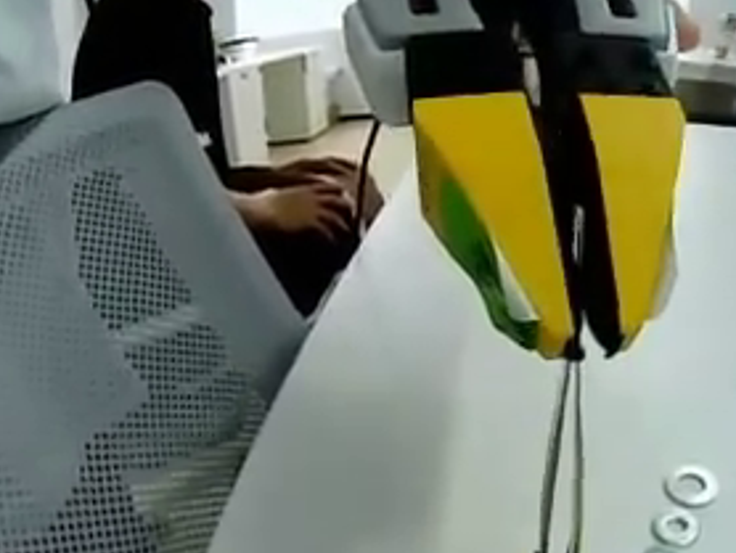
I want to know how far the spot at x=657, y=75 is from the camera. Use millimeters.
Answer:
About 101 millimeters
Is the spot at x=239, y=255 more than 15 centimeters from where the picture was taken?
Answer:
Yes
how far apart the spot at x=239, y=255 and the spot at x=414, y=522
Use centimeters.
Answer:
About 17.0 centimeters
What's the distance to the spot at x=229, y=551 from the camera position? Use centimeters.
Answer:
About 18.1 centimeters
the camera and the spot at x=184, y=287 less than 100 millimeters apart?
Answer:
No
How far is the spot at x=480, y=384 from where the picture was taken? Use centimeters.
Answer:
About 24.2 centimeters
